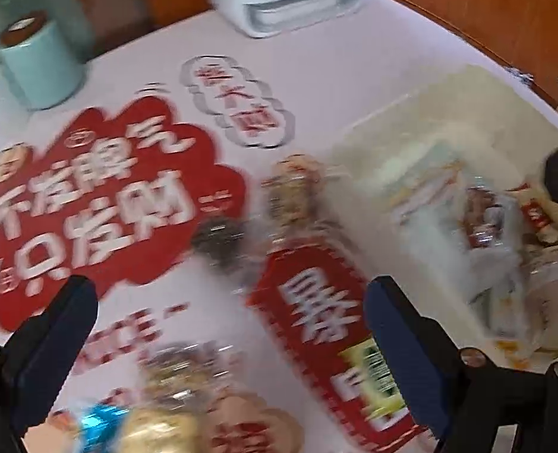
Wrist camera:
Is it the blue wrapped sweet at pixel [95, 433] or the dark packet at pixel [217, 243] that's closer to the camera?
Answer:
the blue wrapped sweet
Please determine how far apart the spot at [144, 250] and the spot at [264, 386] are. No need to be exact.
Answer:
17 cm
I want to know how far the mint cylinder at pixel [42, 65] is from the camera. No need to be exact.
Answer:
39 cm
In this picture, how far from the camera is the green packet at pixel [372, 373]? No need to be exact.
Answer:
26 cm
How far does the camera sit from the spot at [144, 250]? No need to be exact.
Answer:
33 cm
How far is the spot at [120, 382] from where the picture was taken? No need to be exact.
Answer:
27 cm
